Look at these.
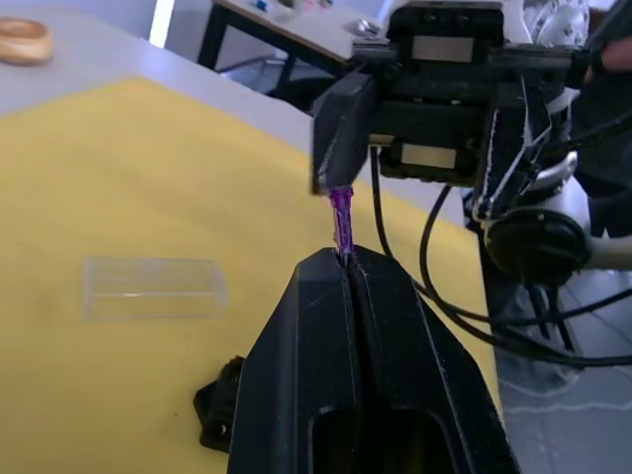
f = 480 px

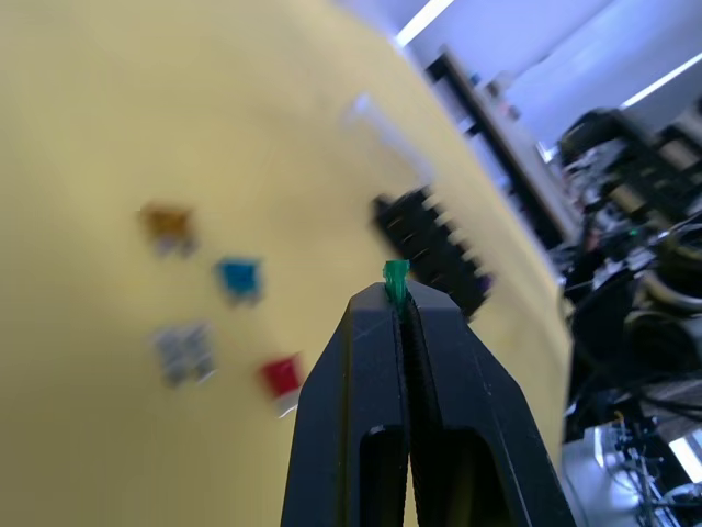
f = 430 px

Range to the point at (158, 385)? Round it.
13 cm

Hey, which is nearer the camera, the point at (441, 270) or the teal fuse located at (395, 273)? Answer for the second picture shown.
the teal fuse located at (395, 273)

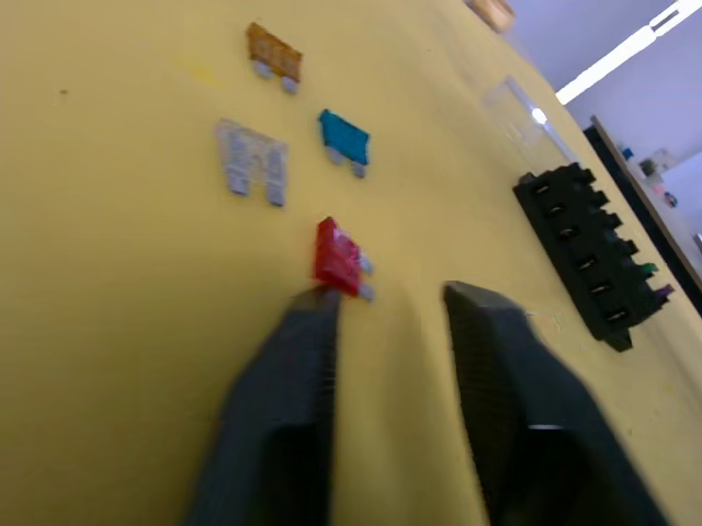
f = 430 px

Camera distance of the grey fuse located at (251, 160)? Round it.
12 cm

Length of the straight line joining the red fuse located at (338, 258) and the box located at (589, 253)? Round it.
18 cm

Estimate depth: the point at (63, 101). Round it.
9 cm

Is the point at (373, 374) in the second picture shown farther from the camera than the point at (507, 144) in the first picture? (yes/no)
no

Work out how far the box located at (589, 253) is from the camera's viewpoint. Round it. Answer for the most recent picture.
23 cm

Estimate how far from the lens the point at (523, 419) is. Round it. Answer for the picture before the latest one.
6 cm

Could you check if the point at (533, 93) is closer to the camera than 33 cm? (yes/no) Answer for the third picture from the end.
yes

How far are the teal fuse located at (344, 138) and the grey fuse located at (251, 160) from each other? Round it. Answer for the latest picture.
4 cm

